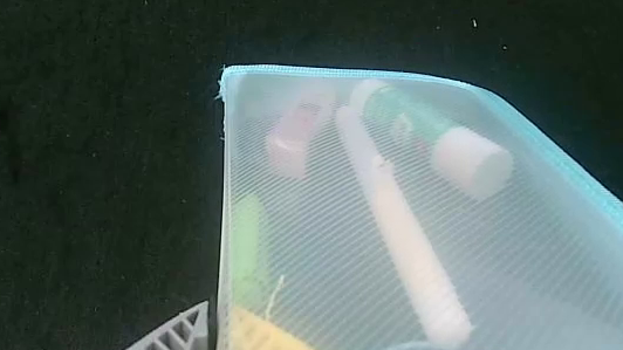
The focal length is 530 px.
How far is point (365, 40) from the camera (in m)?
0.266
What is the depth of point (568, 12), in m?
0.267
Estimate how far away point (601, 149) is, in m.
0.260
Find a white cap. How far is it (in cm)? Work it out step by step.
Pixel: (467, 159)
Opposite edges: (436, 142), (505, 183)
Apparent size = sqrt((505 - 436)**2 + (183 - 142)**2) = 80 px
Physical size ~ 3.4 cm
Distance from the camera = focal length * physical size / apparent size = 530 * 3.4 / 80 = 22.5 cm
